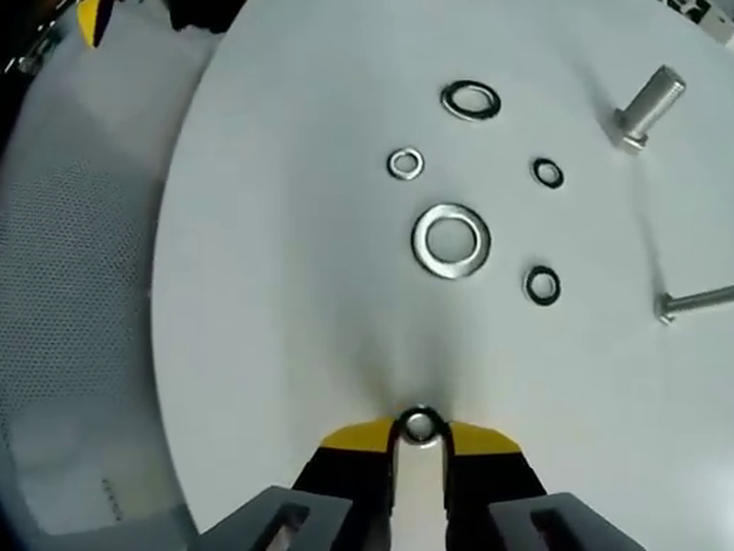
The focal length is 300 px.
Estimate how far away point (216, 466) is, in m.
0.116
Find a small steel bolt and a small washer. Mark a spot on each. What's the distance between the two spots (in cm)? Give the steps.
Small steel bolt: pixel (670, 306), depth ≈ 11.9 cm
Small washer: pixel (406, 153), depth ≈ 13.8 cm
Difference in the image plane ≈ 16.1 cm
Depth difference = 13.8 - 11.9 = 1.9 cm
Total distance = sqrt(difference in the image plane^2 + depth difference^2) = sqrt(16.1^2 + 1.9^2) = 16.2 cm
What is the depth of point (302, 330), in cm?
12.6
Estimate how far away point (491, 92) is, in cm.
14.3
